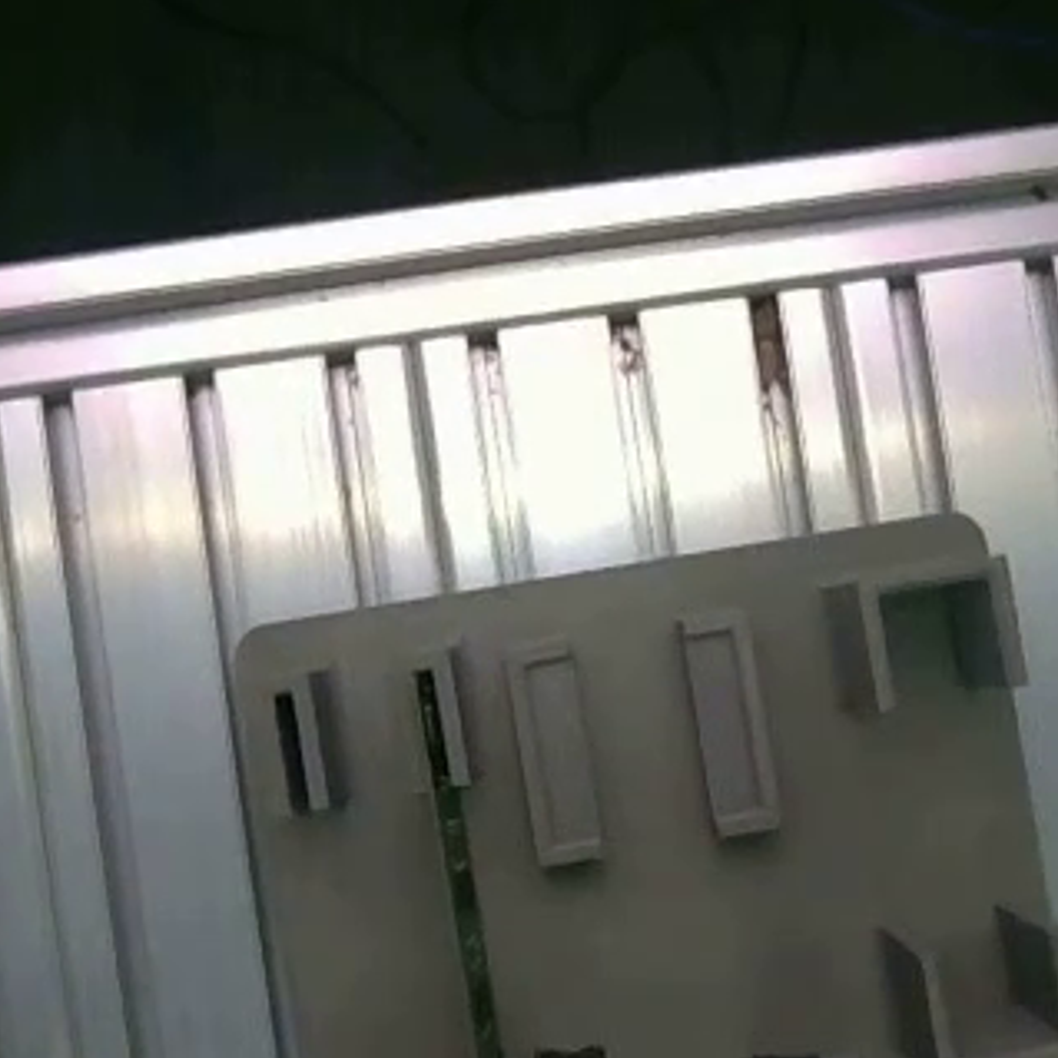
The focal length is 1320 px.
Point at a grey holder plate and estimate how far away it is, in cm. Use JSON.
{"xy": [751, 830], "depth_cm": 34.3}
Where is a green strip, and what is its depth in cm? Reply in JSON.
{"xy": [449, 820], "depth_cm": 34.8}
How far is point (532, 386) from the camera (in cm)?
36.7
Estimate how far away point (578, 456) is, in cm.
36.6
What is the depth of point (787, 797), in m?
0.354
